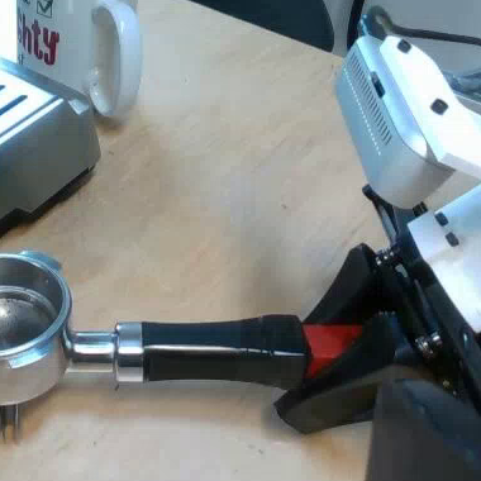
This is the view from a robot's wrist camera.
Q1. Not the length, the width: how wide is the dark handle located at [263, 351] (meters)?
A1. The estimated width of the dark handle located at [263, 351] is 0.024m.

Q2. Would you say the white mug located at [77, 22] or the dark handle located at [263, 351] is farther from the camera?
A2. Of the white mug located at [77, 22] and the dark handle located at [263, 351], the camera is farther from the white mug.

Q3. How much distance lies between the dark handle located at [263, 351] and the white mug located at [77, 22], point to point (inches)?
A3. The vector from the dark handle located at [263, 351] to the white mug located at [77, 22] has a length of 10.6in.

